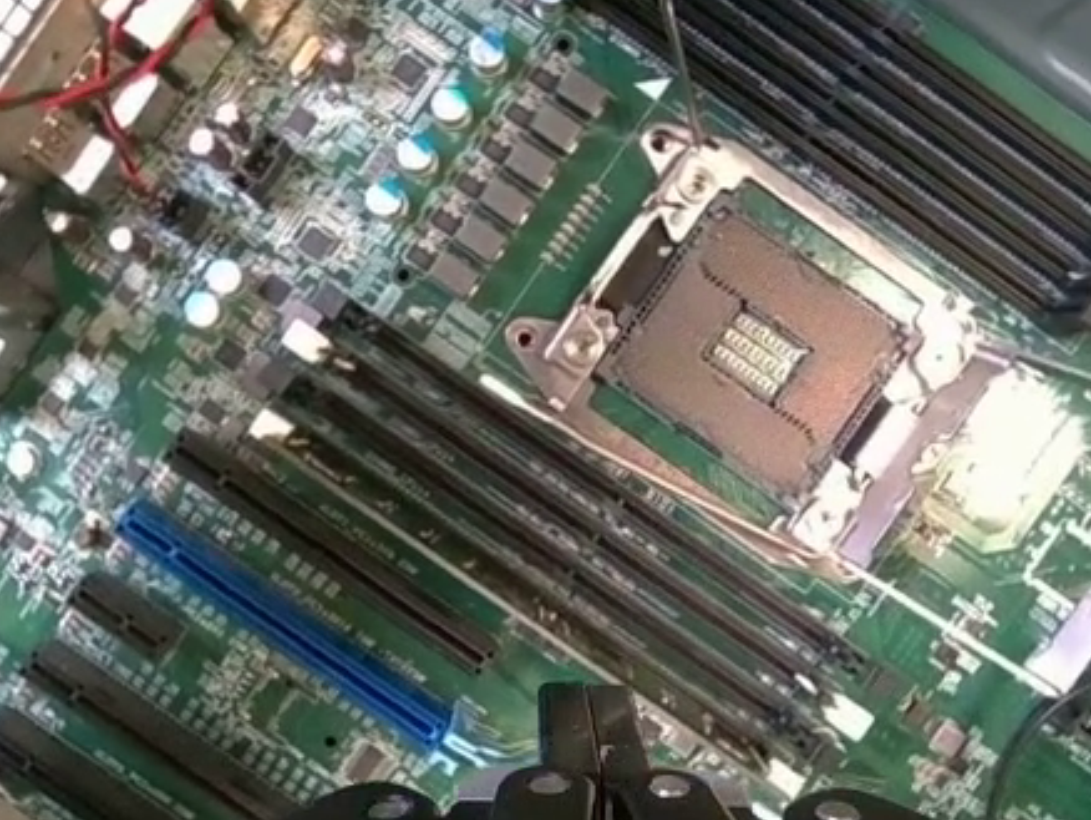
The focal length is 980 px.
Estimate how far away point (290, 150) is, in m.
0.23
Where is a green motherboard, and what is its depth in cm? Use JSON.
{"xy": [337, 228], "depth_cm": 23.4}
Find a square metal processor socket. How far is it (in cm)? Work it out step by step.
Position in the image: (750, 352)
Endpoints: (655, 283), (860, 420)
Size in pixels = √((860 - 655)² + (420 - 283)²) = 247 px
True size ≈ 5.8 cm
Distance = focal length × true size / size in pixels = 980 × 5.8 / 247 = 23.0 cm
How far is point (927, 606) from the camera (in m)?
0.23
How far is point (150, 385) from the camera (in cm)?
23.6
